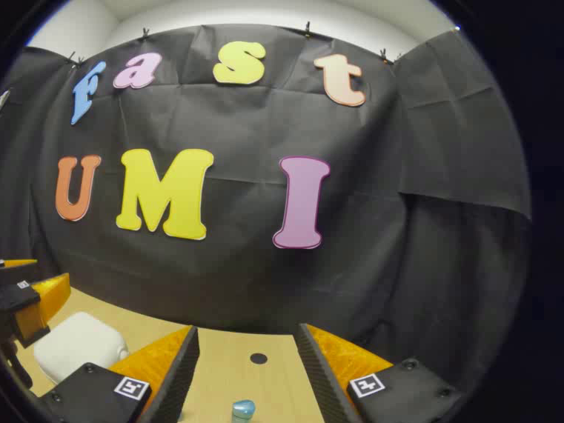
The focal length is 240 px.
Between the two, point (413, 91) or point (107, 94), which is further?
point (413, 91)

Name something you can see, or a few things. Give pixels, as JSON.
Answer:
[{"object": "small blue skin care bottle", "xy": [243, 416]}]

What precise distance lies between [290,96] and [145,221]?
695 millimetres

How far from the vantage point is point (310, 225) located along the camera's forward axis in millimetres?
705

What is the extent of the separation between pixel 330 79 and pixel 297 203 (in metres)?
0.584

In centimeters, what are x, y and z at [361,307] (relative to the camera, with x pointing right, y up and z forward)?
(31.1, -40.2, 77.5)

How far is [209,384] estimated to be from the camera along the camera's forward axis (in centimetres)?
41.1

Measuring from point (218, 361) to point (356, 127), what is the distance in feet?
3.172

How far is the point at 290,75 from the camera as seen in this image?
2.439ft

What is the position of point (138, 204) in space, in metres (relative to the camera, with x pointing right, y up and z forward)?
(-0.469, 0.030, 0.661)

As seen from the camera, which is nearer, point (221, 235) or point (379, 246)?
point (221, 235)

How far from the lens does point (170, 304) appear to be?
677 millimetres

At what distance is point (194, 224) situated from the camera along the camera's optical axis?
677mm

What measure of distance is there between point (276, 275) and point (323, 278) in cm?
16.2

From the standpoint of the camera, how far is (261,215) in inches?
27.05

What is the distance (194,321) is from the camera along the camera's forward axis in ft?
2.281

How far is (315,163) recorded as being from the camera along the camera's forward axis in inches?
28.08
